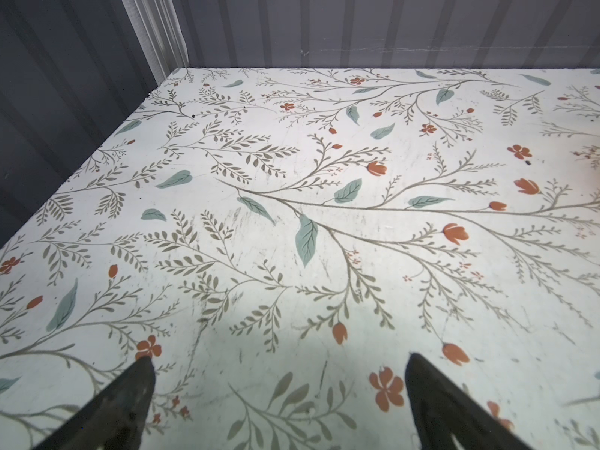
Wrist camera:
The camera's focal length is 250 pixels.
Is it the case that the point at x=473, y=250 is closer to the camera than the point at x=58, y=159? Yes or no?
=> Yes
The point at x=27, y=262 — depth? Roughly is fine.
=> Roughly 170 millimeters.
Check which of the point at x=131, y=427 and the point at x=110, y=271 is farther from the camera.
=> the point at x=110, y=271
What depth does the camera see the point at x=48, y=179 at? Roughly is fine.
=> Maybe 242 millimeters.
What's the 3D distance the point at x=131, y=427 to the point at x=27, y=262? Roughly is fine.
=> roughly 178 millimeters
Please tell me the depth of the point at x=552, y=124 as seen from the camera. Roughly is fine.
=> Estimated at 244 millimeters.
